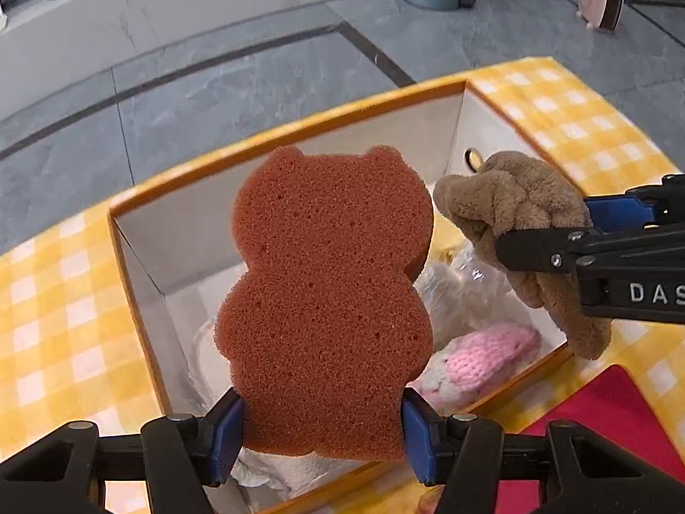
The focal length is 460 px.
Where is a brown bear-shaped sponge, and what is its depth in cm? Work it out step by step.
Pixel: (322, 332)
Opposite edges: (322, 455), (325, 155)
Apparent span = √((325 - 322)² + (455 - 155)²) = 300 px
True span ≈ 9.6 cm
Depth = focal length × true span / apparent span = 460 × 9.6 / 300 = 14.7 cm
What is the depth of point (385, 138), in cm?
34.1
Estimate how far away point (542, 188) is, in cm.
17.8
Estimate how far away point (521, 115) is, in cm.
46.2
